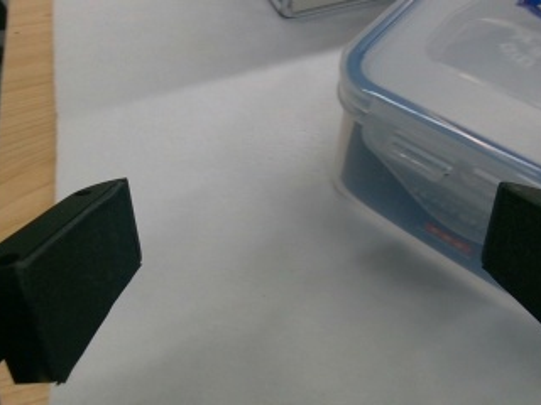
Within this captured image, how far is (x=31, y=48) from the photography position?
25.3cm

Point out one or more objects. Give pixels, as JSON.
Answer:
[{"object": "big box", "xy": [509, 108]}]

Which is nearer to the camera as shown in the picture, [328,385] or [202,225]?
[328,385]

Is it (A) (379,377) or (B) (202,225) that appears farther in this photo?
(B) (202,225)

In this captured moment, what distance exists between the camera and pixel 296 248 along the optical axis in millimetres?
160

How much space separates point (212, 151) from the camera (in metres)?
0.19

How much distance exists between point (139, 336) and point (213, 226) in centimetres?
5.3

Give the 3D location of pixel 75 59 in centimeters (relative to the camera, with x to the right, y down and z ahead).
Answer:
(-12.0, -8.8, 23.0)

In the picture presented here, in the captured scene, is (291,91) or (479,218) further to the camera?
(291,91)

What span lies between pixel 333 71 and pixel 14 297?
7.93 inches

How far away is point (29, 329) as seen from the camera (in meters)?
0.06

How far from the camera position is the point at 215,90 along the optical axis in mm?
214

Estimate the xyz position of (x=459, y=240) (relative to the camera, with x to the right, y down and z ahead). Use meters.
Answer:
(0.074, 0.015, 0.141)

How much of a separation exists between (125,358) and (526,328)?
0.507ft

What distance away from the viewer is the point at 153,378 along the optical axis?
0.441 ft

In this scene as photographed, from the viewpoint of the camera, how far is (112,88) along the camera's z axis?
0.22 metres

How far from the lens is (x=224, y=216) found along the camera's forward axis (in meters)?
0.17

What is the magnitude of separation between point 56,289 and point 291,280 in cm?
9.8
